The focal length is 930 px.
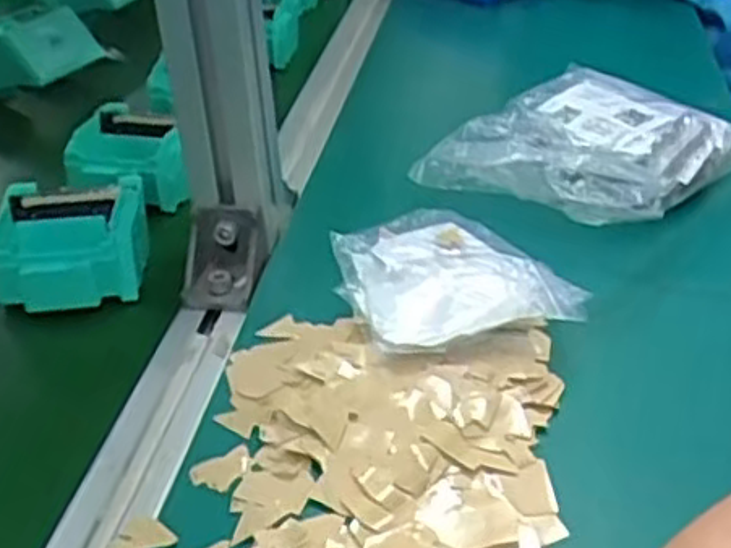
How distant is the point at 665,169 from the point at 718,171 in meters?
0.06

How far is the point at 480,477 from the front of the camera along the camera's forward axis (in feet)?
1.27

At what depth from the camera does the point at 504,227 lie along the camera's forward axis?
0.54 m

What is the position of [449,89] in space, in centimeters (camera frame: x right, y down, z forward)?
(8.1, -17.6, 88.7)

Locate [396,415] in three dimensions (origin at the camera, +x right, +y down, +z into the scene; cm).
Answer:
(1.4, 6.3, 41.1)

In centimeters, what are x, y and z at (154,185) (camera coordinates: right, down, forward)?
(-12.6, -5.3, 57.6)

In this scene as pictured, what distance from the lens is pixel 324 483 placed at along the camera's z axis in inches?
15.20

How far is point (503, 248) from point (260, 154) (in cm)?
14.1

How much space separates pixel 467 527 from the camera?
36.4 cm

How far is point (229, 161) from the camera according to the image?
1.630ft

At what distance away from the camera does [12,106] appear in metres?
0.73

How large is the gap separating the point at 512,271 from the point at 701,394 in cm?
11.3

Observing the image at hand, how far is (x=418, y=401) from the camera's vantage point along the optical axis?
415mm

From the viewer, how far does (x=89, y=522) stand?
1.242 ft

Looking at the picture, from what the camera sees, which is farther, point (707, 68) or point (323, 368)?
point (707, 68)

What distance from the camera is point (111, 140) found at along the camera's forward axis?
0.61 m

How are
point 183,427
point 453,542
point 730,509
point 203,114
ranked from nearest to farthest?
point 730,509 → point 453,542 → point 183,427 → point 203,114

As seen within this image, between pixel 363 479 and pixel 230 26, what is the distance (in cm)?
22.7

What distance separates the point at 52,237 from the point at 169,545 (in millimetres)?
217

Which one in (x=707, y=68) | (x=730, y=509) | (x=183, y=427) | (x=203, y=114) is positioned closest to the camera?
(x=730, y=509)

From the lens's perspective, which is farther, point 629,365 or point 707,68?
point 707,68

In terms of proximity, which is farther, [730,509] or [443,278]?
[443,278]

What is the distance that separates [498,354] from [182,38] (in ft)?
0.72
